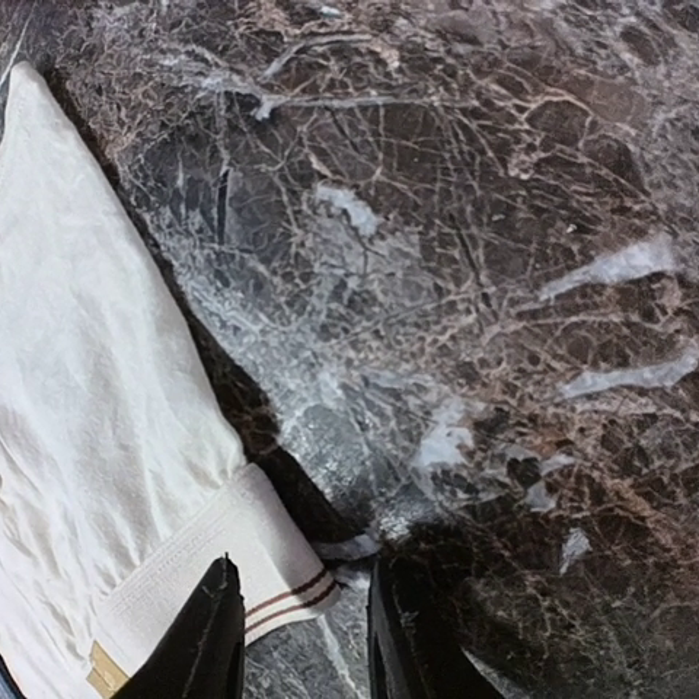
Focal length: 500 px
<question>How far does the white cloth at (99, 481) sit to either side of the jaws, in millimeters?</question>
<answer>60 mm left.</answer>
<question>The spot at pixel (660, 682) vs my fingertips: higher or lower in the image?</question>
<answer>Lower.</answer>
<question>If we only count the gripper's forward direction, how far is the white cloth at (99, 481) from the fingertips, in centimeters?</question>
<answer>About 4.3 cm.</answer>
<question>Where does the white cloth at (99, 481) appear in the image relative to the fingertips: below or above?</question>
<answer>Above.</answer>
